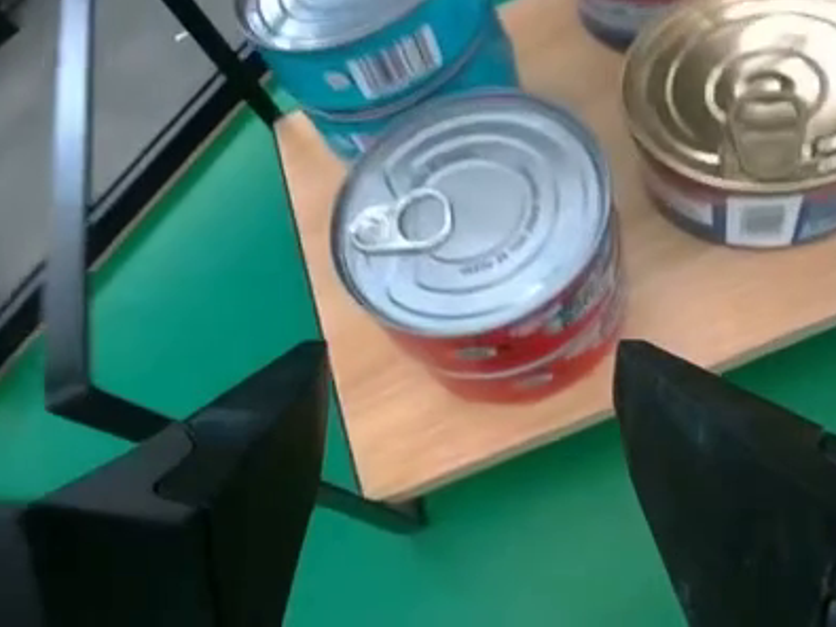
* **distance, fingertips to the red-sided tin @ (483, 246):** 9 cm.
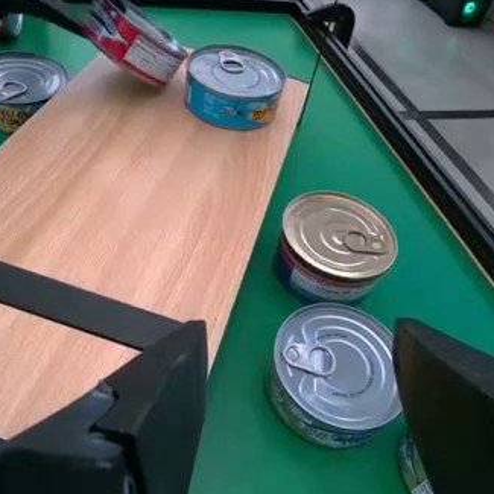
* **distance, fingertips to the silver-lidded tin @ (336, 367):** 20 cm.
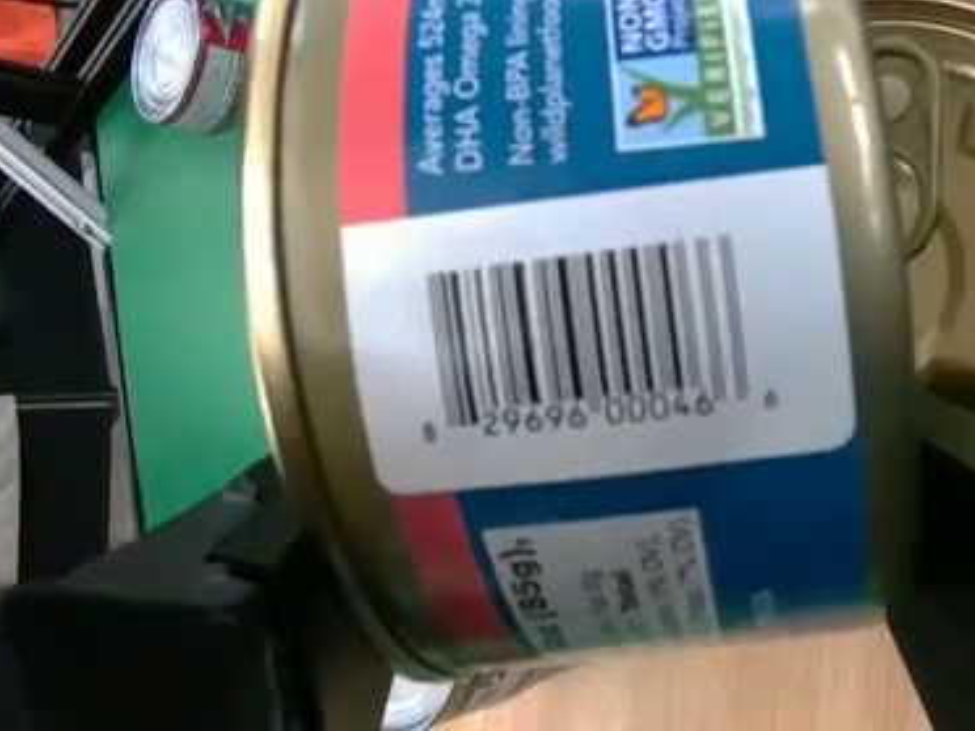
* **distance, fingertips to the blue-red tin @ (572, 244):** 5 cm.
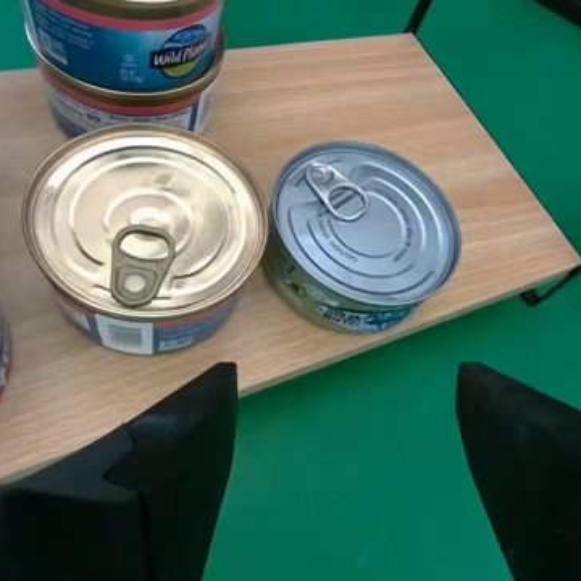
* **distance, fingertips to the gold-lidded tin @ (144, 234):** 11 cm.
